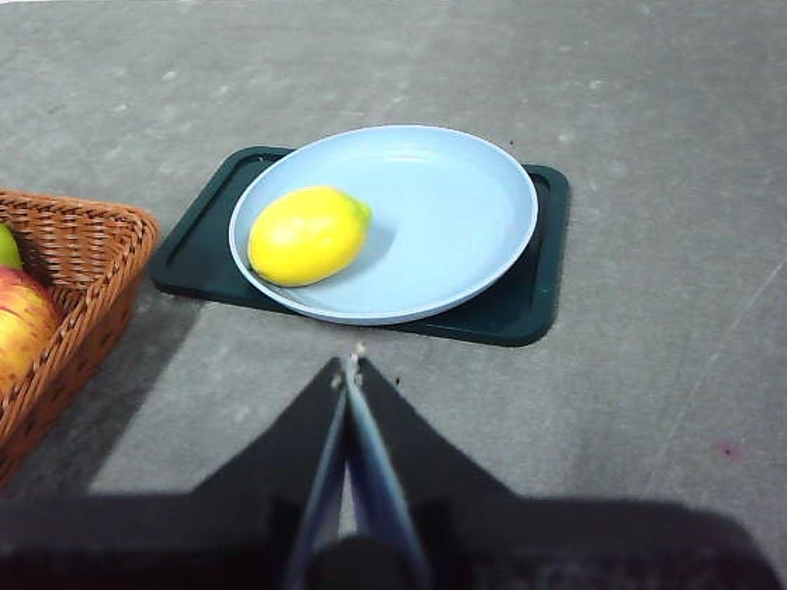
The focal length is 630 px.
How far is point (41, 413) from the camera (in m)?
0.330
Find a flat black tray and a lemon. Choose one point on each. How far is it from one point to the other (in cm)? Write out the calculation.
Flat black tray: pixel (527, 302), depth ~ 37.0 cm
Lemon: pixel (307, 233), depth ~ 36.7 cm
Offset in the image plane ~ 13.5 cm
Depth offset = 37.0 - 36.7 = 0.3 cm
Total distance = sqrt(offset in the image plane**2 + depth offset**2) = sqrt(13.5**2 + 0.3**2) = 13.5 cm
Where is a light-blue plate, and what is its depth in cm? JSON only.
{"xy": [464, 211], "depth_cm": 42.7}
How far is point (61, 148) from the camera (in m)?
0.594
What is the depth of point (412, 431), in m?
0.096
